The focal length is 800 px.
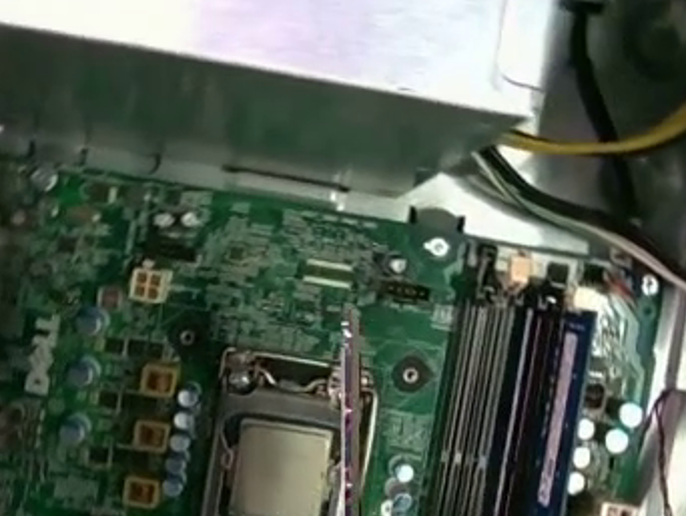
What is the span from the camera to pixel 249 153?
227mm

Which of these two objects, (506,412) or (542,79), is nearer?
(542,79)

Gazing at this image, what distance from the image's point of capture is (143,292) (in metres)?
0.25

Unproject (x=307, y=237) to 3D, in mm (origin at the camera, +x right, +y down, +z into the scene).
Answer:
(-12, -7, 265)

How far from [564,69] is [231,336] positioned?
0.484 feet

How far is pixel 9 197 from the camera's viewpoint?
258 millimetres

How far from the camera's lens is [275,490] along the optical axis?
0.26m

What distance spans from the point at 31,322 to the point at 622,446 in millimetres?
199

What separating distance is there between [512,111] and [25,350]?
19.3cm

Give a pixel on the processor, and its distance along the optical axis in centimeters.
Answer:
(279,476), 25.6 centimeters

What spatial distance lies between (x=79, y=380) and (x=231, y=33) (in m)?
0.16

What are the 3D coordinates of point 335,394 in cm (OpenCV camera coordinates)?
(-0.2, 4.5, 26.0)

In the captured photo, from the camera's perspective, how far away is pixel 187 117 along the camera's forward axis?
0.18 meters

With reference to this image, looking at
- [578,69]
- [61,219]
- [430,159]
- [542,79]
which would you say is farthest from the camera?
[578,69]

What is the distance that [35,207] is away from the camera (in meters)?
0.26

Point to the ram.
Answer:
(348, 416)

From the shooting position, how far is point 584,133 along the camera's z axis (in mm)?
281

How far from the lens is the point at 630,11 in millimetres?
283

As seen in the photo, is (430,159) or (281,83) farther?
(430,159)
